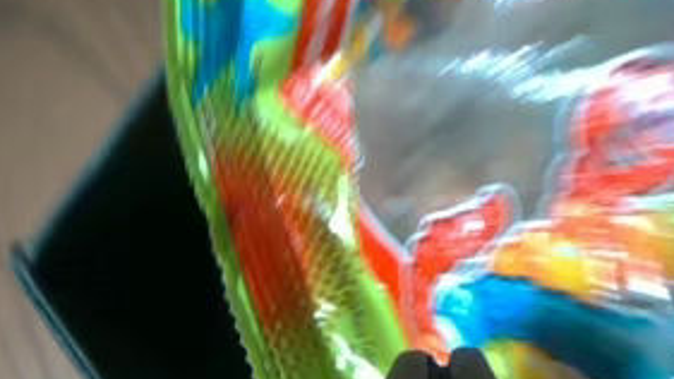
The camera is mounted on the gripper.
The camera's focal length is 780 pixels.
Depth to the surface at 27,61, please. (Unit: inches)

about 11.1 inches

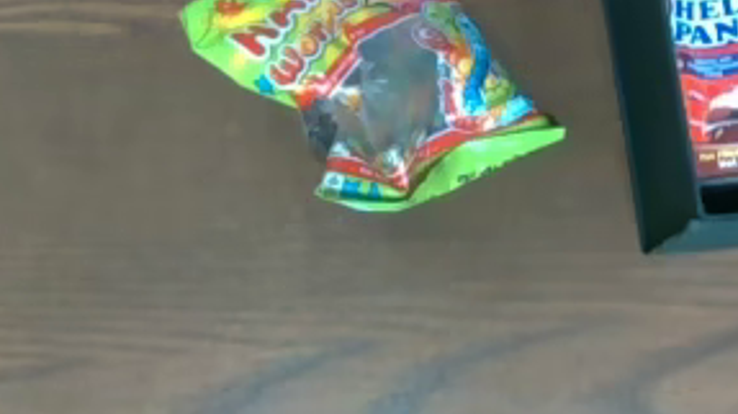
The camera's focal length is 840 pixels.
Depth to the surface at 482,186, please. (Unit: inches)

about 17.2 inches

